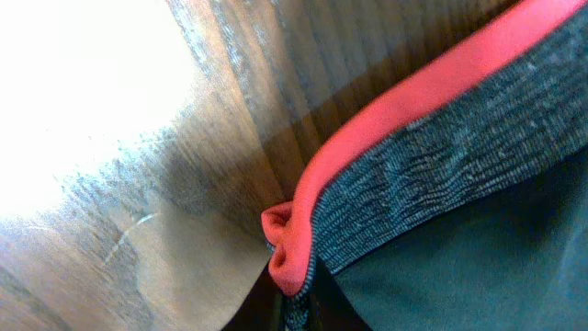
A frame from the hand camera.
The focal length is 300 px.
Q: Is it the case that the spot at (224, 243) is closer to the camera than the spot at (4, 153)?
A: no
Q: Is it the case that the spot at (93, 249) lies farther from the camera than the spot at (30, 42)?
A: yes
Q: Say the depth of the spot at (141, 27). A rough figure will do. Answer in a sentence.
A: Relative to the camera, the spot at (141, 27) sits at a depth of 67 mm.
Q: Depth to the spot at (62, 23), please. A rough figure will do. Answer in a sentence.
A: From the viewpoint of this photo, the spot at (62, 23) is 64 mm away.
